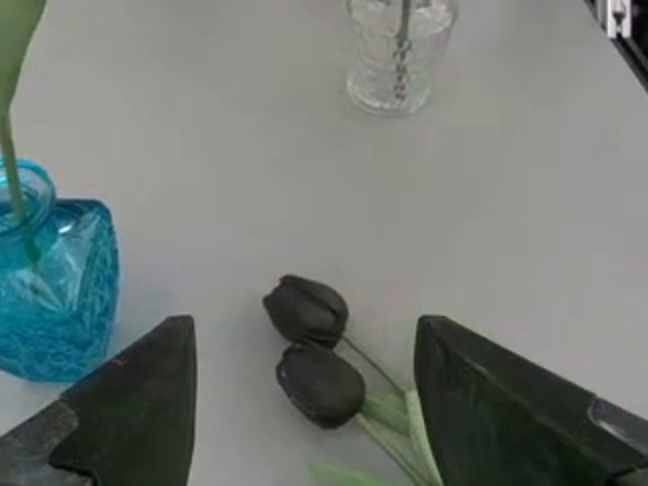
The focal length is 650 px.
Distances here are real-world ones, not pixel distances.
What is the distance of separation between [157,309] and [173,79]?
0.663 feet

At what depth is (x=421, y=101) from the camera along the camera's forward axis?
1.561ft

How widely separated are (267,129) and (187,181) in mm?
73

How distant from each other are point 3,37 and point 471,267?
1.012 ft

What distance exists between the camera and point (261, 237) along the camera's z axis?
40.2 centimetres

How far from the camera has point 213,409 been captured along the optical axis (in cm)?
33.4

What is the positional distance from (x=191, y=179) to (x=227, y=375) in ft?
0.471

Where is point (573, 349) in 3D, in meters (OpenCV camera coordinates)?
(0.135, 0.058, 0.374)

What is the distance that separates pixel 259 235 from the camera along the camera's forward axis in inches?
15.87

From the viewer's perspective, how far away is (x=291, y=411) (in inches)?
13.27

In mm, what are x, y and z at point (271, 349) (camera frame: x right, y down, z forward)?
(-30, 58, 357)

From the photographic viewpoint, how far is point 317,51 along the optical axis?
20.21 inches

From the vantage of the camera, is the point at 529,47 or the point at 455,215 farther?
the point at 529,47

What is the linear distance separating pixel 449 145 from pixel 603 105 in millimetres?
126

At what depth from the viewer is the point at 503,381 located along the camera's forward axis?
8.2cm

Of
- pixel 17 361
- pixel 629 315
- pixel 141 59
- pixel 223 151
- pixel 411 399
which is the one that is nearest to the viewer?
pixel 17 361

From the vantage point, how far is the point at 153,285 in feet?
1.232

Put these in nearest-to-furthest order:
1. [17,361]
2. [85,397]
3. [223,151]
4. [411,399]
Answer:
[85,397] < [17,361] < [411,399] < [223,151]

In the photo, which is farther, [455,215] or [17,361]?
[455,215]

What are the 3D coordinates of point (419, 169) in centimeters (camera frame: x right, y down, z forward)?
(6.2, -5.0, 44.7)

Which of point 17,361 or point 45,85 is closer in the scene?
point 17,361

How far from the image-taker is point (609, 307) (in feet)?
1.288

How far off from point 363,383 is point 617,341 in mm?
156
